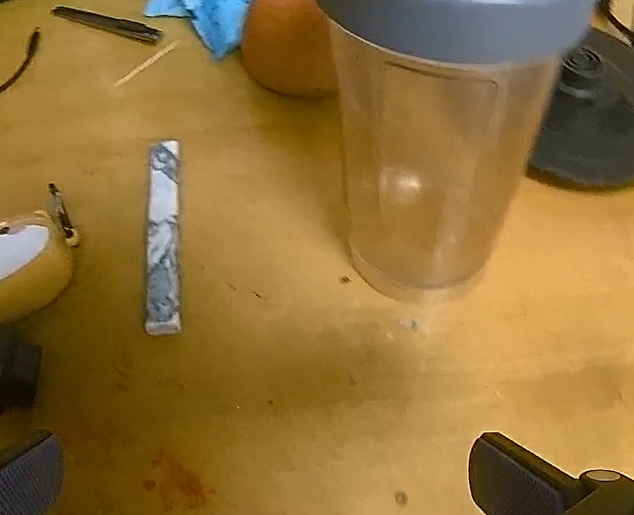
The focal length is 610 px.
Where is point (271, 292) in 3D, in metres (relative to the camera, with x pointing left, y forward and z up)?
(0.022, 0.301, -0.017)

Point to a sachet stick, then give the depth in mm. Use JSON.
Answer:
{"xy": [165, 240], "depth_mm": 308}

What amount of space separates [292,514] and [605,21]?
0.42 meters

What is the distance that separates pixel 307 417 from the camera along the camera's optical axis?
0.27 metres

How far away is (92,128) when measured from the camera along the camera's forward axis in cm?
37.2

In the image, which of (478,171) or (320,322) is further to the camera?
(320,322)

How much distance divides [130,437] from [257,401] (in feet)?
0.20

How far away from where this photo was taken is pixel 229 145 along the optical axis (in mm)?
356

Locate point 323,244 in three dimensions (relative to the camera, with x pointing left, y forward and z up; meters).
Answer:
(-0.003, 0.315, 0.006)

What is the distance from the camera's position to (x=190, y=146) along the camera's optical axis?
0.36 metres

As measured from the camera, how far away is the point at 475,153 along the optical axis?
0.20 metres

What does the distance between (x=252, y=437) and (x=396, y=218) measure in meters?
0.11

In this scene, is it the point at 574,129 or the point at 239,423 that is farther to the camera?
the point at 574,129

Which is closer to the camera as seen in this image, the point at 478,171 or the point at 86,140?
the point at 478,171

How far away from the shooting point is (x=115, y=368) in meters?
0.28

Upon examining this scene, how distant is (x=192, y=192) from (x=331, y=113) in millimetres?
97

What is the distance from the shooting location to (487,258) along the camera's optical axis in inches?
11.02

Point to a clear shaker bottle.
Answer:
[442,65]

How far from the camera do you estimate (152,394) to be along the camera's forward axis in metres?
0.27
